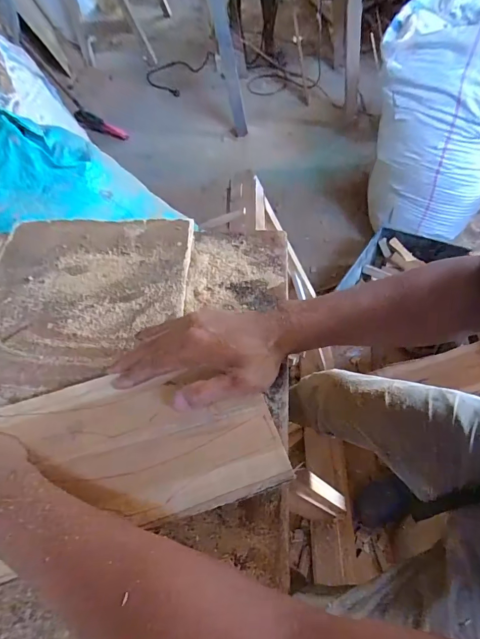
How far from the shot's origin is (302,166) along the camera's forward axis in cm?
187.2

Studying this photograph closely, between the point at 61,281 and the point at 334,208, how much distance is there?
1475 mm

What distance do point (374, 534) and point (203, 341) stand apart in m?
0.906

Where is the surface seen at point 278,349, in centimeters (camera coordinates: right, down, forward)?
(4.1, 3.4, 35.9)

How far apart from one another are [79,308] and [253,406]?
26.2 centimetres

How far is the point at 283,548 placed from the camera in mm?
295

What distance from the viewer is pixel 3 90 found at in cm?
130.8

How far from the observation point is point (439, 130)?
1.164 metres

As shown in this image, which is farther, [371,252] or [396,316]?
[371,252]

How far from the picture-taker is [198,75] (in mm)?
2513

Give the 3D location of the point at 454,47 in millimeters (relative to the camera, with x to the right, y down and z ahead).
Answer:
(596, -713, 1072)

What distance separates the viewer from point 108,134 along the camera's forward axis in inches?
89.01

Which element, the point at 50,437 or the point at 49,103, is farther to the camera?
the point at 49,103

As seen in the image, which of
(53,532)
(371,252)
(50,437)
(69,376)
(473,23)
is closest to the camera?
(53,532)

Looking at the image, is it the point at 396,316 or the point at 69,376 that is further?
the point at 69,376

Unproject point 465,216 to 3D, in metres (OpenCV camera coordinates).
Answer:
(0.858, -0.374, 1.353)

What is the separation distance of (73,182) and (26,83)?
38.4 centimetres

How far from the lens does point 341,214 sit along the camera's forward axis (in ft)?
5.781

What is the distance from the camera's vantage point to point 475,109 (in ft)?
3.630

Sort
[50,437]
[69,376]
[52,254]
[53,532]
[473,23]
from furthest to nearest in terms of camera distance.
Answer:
[473,23]
[52,254]
[69,376]
[50,437]
[53,532]

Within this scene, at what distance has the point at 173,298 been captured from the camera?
486 millimetres

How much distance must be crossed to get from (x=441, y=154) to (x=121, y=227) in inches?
42.93

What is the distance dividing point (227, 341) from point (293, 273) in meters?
0.914
